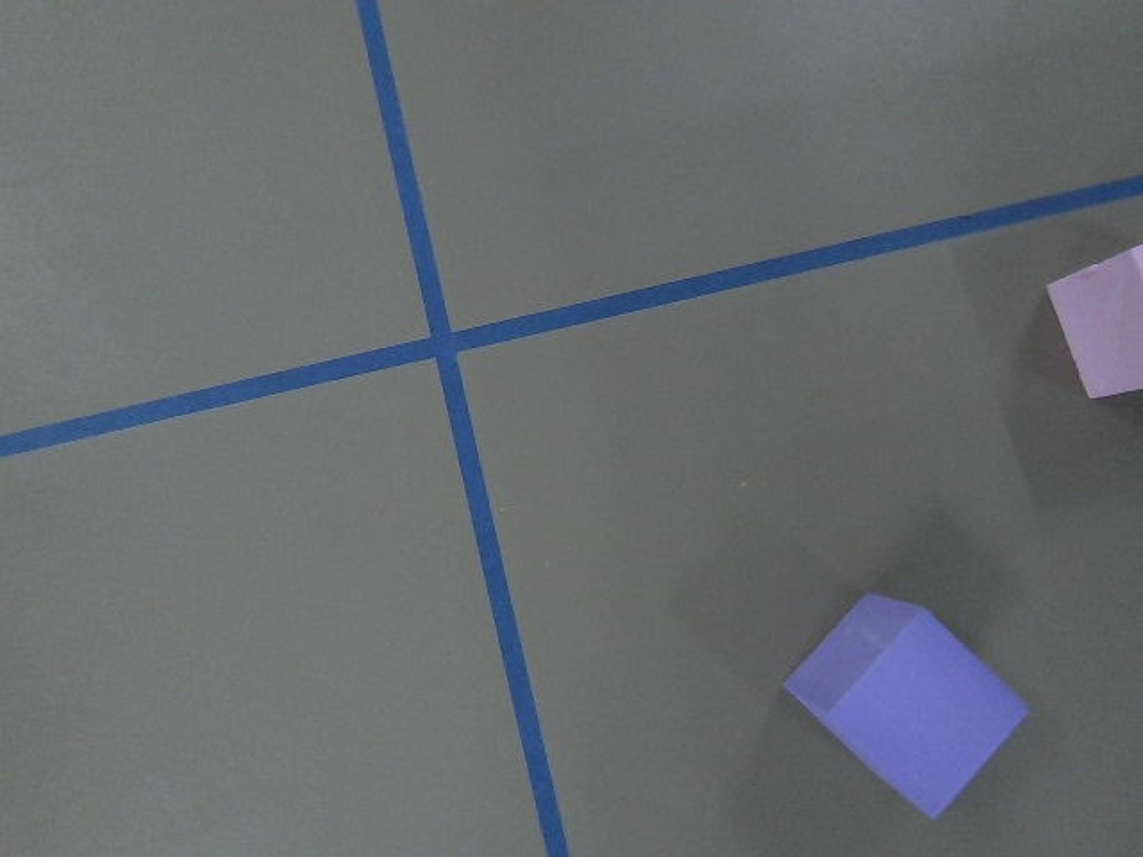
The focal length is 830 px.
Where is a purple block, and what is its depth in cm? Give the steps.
Location: (890, 682)
Opposite edges: (855, 754), (959, 643)
Span in the image = √((959 - 855)² + (754 - 643)²) = 152 px
True span ≈ 6.2 cm
Distance = focal length × true span / span in the image = 830 × 6.2 / 152 = 33.9 cm
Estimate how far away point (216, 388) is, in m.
0.392
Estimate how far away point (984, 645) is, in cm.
40.6
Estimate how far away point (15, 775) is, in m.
0.378
